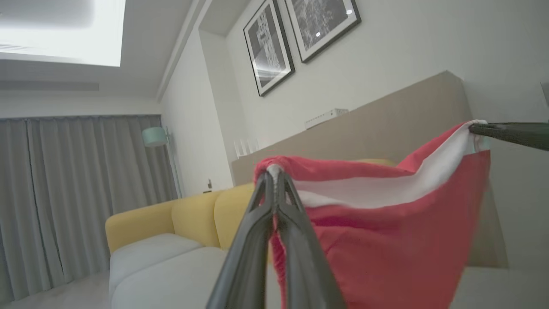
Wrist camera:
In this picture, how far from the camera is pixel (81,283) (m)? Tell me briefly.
The range from the camera to pixel (81,283) is 2.165 metres.
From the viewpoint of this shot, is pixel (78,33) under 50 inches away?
No.
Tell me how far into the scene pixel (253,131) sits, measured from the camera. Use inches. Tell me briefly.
Pixel (253,131) lies at roughly 76.4 inches from the camera.
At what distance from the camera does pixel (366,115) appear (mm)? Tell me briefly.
Pixel (366,115) appears at a camera distance of 867 millimetres.
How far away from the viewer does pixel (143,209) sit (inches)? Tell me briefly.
Along the camera's viewing axis, pixel (143,209) is 91.7 inches out.
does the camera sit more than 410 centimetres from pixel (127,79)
No.
